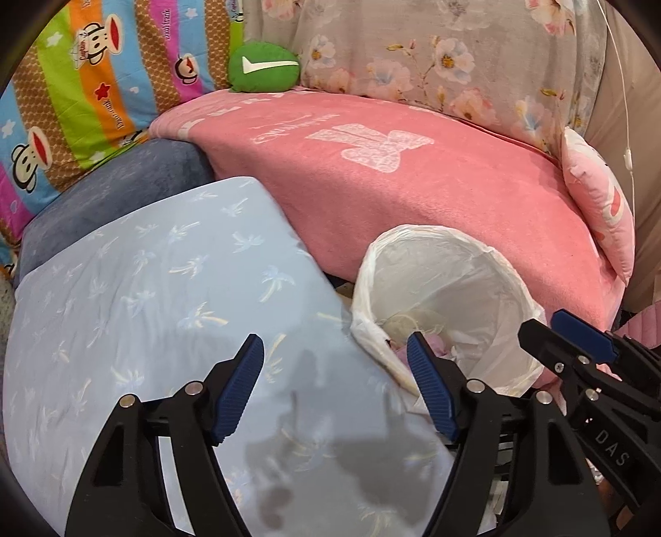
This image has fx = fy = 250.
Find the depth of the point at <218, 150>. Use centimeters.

55.4

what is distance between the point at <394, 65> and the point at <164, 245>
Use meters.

0.967

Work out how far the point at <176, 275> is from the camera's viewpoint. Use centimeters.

27.7

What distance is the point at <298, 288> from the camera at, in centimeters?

27.8

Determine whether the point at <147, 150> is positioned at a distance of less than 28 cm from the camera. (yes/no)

no

